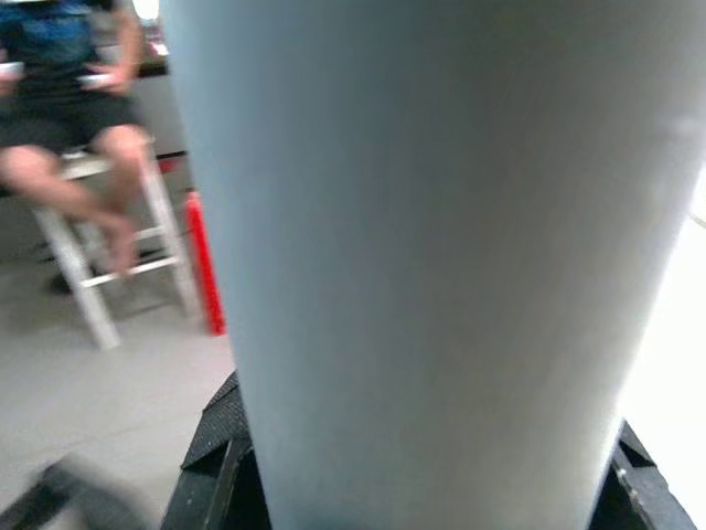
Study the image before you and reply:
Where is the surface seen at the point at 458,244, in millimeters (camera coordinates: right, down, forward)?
(10, -2, 44)

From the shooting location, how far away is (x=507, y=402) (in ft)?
0.172

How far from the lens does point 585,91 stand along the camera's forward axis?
3.9cm

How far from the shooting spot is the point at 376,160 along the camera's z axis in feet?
0.137

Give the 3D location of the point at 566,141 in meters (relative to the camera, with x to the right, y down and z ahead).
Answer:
(0.019, -0.011, 0.041)

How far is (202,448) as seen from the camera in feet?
0.213

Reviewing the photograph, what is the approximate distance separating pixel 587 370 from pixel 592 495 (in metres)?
0.024

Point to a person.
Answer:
(67,99)

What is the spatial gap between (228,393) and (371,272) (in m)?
0.041

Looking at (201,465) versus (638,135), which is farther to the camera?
(201,465)

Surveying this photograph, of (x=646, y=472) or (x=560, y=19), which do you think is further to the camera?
(x=646, y=472)

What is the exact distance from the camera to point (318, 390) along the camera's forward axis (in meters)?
0.054

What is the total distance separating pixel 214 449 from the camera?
2.54 inches

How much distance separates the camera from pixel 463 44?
0.037 metres

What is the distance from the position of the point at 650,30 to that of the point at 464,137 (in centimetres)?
1.7

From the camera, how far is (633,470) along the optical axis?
0.064 m
